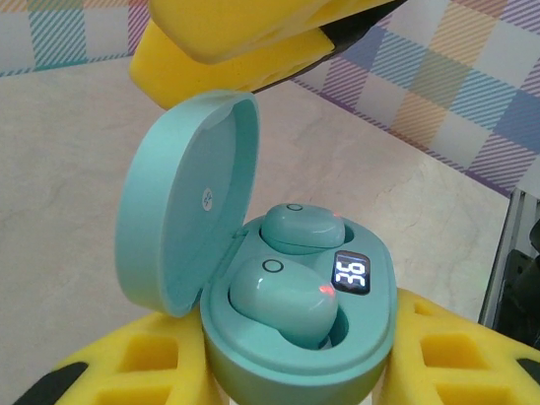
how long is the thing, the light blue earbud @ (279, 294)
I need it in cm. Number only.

1.9

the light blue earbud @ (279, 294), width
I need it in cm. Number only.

1.2

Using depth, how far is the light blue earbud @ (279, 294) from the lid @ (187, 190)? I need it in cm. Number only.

2.5

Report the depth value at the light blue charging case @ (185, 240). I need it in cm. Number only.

7.3

